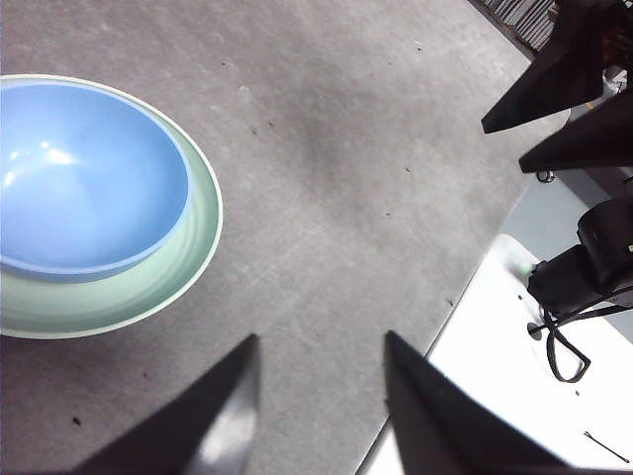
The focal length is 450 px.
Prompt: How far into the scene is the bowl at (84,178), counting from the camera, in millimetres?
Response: Roughly 296 millimetres from the viewpoint.

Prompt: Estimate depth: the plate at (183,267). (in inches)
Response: Roughly 11.0 inches from the viewpoint.

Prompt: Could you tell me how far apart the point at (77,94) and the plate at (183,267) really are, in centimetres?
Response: It comes to 12.5 centimetres.

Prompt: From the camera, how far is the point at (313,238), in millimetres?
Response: I'd say 397 millimetres.

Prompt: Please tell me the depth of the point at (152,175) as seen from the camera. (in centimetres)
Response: The camera is 30.0 centimetres from the point at (152,175).

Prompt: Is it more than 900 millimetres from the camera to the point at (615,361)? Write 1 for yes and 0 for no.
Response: 0

